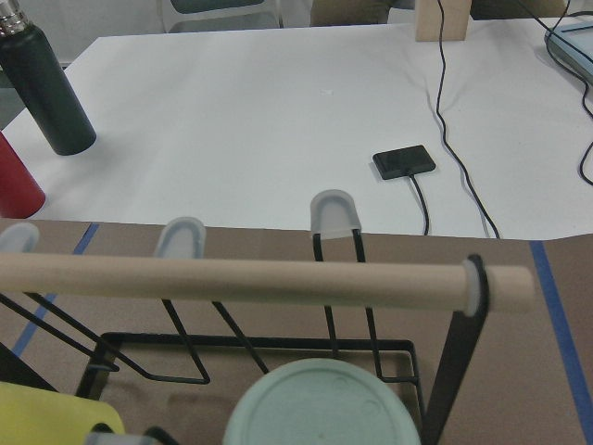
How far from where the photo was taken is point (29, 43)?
573mm

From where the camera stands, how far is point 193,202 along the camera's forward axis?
0.585 metres

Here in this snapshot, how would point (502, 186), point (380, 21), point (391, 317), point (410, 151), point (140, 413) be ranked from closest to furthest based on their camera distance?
point (140, 413)
point (391, 317)
point (502, 186)
point (410, 151)
point (380, 21)

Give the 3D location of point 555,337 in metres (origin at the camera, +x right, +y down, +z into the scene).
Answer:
(0.179, 0.079, 0.296)

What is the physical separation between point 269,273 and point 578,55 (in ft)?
2.573

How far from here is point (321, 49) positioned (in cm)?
86.0

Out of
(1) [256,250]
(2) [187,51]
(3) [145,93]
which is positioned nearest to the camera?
(1) [256,250]

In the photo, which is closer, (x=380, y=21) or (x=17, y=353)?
(x=17, y=353)

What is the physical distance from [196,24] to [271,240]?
172.1 cm

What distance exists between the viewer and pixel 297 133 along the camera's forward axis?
2.203ft

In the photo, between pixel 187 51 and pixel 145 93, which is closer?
pixel 145 93

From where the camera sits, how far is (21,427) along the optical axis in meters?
0.150

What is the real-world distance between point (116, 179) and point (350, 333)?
1.540ft

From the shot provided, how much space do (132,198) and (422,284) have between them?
545 mm

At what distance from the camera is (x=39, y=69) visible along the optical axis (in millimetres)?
596

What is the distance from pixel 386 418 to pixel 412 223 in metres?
0.413

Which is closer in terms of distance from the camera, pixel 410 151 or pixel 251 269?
pixel 251 269

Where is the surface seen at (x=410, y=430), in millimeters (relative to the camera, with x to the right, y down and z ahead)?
(33, 60, 125)

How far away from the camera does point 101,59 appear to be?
93.6 centimetres

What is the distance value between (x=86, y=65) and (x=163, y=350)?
2.710 ft

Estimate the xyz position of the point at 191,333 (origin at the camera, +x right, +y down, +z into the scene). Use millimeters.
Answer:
(-80, 83, 329)

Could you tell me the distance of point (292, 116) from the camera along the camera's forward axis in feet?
2.315

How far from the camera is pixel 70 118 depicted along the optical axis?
0.660 metres
